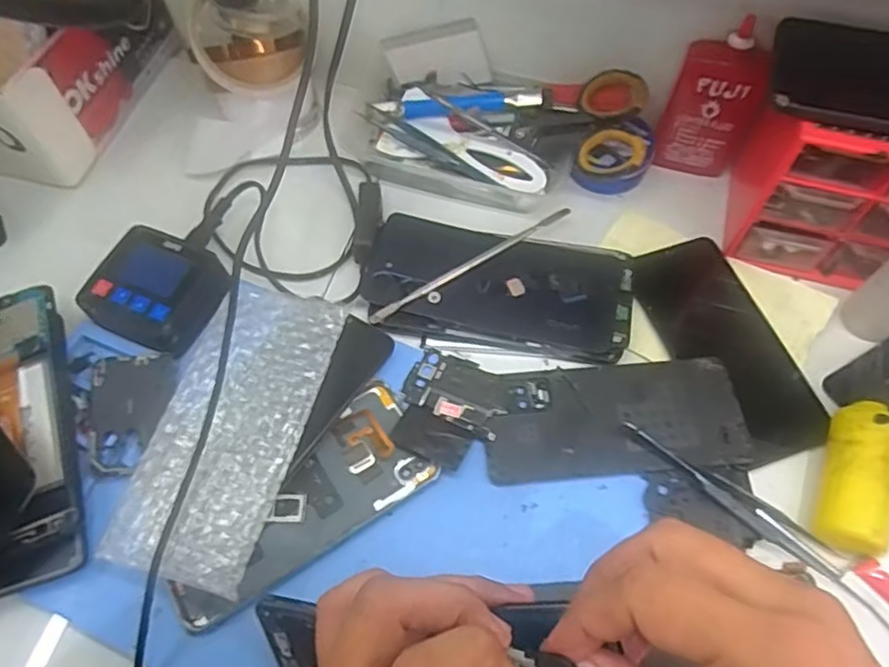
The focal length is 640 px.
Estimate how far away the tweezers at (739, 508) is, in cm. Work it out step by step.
Opposite edges: (623, 426), (845, 575)
True span parallel to the image plane ≈ 15.2 cm
Apparent span = √((845 - 623)² + (575 - 426)²) = 267 px
Distance from the camera = focal length × true span / apparent span = 640 × 15.2 / 267 = 36.4 cm
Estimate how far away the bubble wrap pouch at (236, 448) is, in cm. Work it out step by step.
Opposite edges: (281, 294), (164, 578)
True span parallel to the image plane ≈ 17.4 cm
Apparent span = √((281 - 164)² + (578 - 294)²) = 307 px
Distance from the camera = focal length × true span / apparent span = 640 × 17.4 / 307 = 36.3 cm
